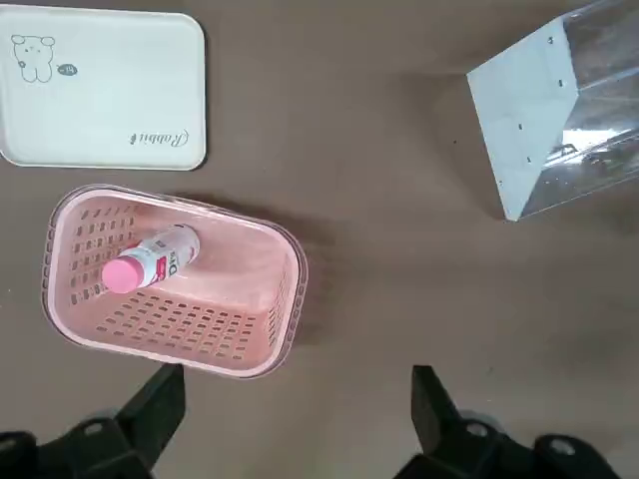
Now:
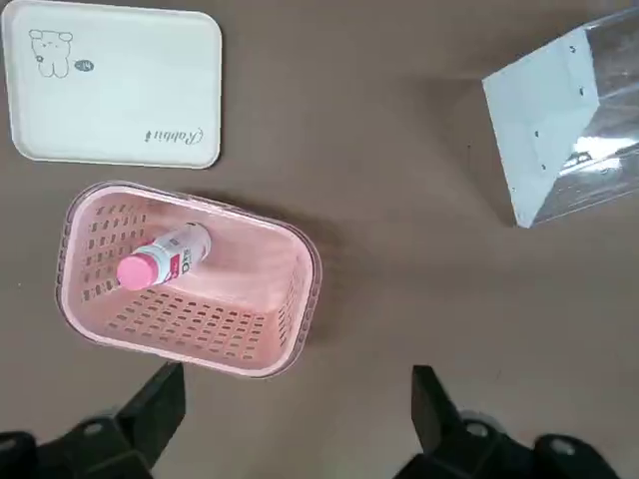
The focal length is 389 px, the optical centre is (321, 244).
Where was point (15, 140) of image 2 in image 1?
[1, 145]
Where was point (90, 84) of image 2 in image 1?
[73, 88]
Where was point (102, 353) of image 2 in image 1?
[94, 358]
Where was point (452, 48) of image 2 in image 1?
[436, 43]
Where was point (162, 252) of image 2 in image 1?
[147, 255]
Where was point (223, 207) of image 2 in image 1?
[209, 208]
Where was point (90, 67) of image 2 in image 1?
[73, 71]
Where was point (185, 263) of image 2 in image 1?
[172, 265]
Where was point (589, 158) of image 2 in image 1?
[574, 149]
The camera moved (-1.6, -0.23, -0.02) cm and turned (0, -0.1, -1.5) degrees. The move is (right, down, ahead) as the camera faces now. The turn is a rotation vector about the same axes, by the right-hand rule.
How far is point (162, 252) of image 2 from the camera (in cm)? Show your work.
Same point in image 1: (147, 255)
Lens distortion: small
Without the rotation = (147, 255) rotated by (0, 0.1, 1.5) degrees = (148, 250)
Shift in x = 148 - 162 = -14 px
Pixels from centre = 148 - 321 = -173 px
Depth = (focal length · move right - pixels from centre · move ahead) / shift = (389 · (-1.6) - (-173) · (-0.02)) / (-14) = (-622.4 - 3.46) / (-14) = -625.86 / (-14) = 44.7 cm
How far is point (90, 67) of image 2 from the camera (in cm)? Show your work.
Same point in image 1: (73, 71)
Lens distortion: small
Without the rotation = (73, 71) rotated by (0, 0.1, 1.5) degrees = (79, 65)
Shift in x = 79 - 90 = -11 px
Pixels from centre = 79 - 321 = -242 px
Depth = (focal length · move right - pixels from centre · move ahead) / shift = (389 · (-1.6) - (-242) · (-0.02)) / (-11) = (-622.4 - 4.84) / (-11) = -627.24 / (-11) = 57.0 cm
